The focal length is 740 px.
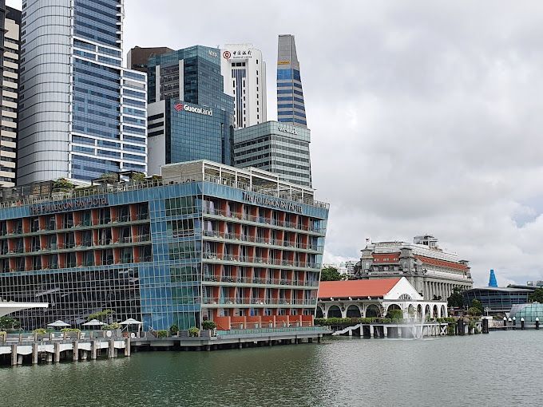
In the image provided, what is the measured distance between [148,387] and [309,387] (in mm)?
14524

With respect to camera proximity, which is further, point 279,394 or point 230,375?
point 230,375

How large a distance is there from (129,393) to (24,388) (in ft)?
34.1

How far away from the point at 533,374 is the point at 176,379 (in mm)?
37335

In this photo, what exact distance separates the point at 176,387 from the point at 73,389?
8.95 m

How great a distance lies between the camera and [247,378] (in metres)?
72.7

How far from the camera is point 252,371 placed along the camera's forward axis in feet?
261

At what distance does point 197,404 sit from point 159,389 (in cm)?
910

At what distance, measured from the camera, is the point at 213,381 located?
232ft

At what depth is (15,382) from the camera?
69.8 metres

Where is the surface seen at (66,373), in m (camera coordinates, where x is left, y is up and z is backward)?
(21.45, -17.85, -77.44)

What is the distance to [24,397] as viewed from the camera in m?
60.8

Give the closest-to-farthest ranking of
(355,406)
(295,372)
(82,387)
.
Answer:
1. (355,406)
2. (82,387)
3. (295,372)

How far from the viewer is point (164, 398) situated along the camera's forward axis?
60312 millimetres

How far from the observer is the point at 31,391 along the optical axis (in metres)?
64.0

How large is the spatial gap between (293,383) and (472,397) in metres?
17.0

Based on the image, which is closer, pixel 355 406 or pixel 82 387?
pixel 355 406

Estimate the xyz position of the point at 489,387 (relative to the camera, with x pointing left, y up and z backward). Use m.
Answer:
(-19.66, -16.63, -66.81)

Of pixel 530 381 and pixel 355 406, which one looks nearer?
pixel 355 406

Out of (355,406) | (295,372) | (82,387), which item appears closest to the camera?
(355,406)

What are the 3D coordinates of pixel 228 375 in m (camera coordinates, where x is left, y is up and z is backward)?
(4.37, -17.60, -75.62)

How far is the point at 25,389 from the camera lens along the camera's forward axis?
6544cm

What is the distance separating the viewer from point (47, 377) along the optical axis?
74188 millimetres
